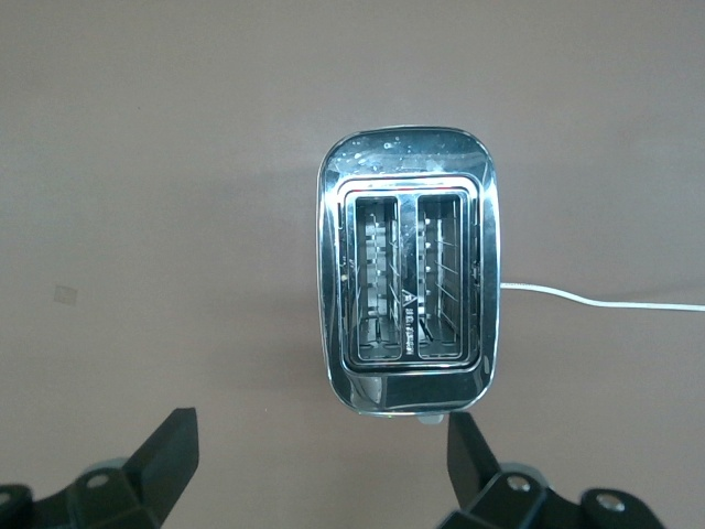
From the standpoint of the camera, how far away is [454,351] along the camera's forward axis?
378 mm

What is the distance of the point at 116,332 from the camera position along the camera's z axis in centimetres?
55.8

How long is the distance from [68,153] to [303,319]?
14.36 inches

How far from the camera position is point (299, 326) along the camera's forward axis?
1.816ft

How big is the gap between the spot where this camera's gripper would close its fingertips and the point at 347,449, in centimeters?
44.6

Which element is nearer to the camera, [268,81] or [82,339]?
[268,81]

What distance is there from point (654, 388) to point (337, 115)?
0.539 m

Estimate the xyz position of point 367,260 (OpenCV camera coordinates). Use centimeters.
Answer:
(1.2, -0.5, 41.5)

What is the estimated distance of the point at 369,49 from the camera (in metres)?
0.516

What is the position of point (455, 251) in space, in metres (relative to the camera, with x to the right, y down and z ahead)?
(0.090, -0.013, 0.383)

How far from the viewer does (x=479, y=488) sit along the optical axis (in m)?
0.114

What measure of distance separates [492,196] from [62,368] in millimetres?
581

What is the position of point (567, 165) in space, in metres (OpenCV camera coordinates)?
(0.263, -0.124, 0.524)

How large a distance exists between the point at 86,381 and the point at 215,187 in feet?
1.030

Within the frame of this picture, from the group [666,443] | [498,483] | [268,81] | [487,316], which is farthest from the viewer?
[666,443]

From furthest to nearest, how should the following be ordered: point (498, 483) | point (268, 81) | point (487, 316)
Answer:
point (268, 81) > point (487, 316) > point (498, 483)

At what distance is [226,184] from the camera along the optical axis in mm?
536

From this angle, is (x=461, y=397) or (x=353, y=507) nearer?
(x=461, y=397)

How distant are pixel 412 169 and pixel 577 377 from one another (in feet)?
1.273

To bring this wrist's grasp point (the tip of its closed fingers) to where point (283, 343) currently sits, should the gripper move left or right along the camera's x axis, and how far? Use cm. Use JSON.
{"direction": "left", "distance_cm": 8.3}

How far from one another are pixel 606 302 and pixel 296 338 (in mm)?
399

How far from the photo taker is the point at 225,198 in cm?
53.8

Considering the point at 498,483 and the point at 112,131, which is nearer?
the point at 498,483

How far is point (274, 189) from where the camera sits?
1.757 ft

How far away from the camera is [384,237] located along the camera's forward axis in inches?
15.75

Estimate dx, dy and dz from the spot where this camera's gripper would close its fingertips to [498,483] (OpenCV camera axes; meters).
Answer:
(0.047, -0.005, -0.057)

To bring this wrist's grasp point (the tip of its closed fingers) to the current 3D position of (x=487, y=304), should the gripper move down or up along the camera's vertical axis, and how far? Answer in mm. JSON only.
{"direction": "up", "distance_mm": 27}
